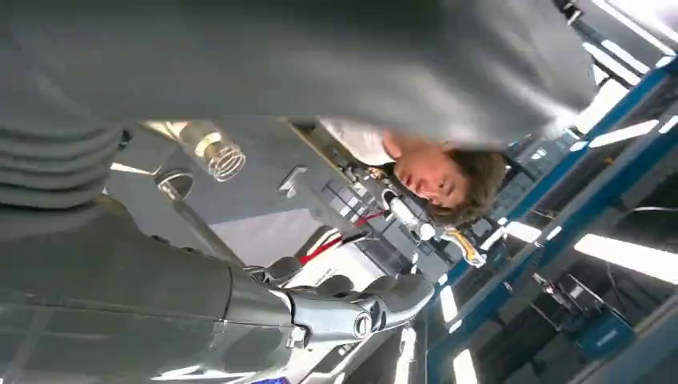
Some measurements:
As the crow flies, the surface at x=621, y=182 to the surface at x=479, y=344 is 7.3 feet.
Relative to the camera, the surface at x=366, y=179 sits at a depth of 7.1 feet.
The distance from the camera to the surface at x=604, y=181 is 11.4 feet.
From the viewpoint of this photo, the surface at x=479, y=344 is 12.6 feet away.
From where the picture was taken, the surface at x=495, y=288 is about 12.2 feet away.
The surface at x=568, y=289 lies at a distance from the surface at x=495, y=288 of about 6.4 feet.
